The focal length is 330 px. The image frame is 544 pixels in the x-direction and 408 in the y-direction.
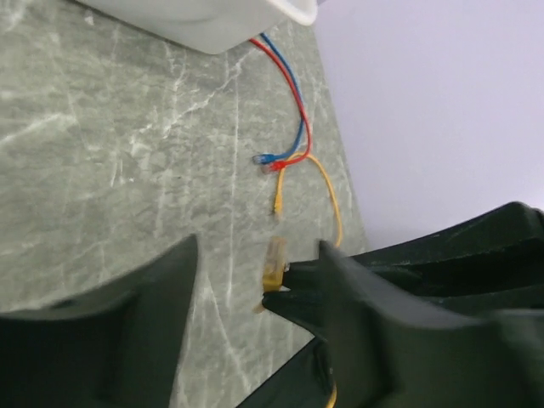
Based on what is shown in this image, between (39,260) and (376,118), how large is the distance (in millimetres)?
728

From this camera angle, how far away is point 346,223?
2.346ft

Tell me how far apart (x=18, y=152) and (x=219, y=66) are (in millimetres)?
301

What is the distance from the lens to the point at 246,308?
405mm

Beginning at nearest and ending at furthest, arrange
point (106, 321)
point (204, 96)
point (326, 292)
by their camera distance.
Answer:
point (106, 321)
point (326, 292)
point (204, 96)

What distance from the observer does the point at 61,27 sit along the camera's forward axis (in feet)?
0.958

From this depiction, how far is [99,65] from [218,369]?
0.326 metres

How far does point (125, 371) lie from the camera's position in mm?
75

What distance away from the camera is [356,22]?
797mm

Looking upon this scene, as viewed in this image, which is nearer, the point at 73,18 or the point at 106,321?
the point at 106,321

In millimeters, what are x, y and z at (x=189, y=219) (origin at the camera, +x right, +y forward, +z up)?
(-89, 363, -15)

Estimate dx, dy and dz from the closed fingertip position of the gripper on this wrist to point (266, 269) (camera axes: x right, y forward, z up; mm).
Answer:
(4, 14, -13)

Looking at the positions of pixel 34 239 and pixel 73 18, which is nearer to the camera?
pixel 34 239

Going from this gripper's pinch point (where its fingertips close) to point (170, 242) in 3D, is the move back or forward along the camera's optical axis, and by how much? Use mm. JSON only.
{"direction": "forward", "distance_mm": 187}

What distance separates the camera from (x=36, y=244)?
0.240 m

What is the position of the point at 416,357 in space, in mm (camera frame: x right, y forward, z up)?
(22, 50, -23)

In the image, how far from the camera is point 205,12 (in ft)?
1.107

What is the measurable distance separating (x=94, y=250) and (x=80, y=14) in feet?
0.729

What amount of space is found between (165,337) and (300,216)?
465 millimetres

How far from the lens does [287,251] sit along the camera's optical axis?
50.5 cm

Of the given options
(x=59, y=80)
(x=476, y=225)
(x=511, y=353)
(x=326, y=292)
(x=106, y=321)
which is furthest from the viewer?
(x=59, y=80)

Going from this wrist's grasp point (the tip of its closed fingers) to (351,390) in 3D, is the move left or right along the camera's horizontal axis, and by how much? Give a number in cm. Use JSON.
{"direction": "right", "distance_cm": 2.7}

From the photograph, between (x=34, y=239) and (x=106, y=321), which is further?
(x=34, y=239)

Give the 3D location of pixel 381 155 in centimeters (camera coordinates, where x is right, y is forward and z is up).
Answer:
(26.0, 78.1, 11.8)

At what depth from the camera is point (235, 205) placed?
1.414 feet

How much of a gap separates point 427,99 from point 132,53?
615 millimetres

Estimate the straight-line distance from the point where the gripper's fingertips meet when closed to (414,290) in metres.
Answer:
0.079
